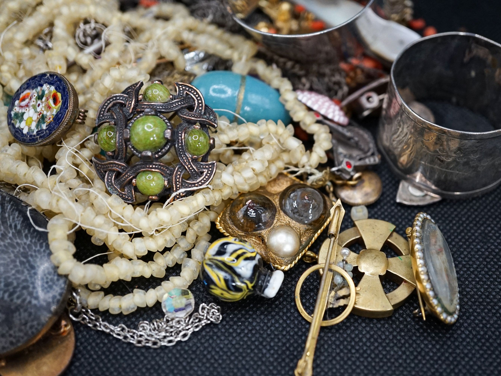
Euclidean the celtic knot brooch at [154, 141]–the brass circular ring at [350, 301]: 7.1cm.
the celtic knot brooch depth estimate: 19.2cm.
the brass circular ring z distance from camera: 19.2cm.
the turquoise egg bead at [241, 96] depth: 22.2cm.
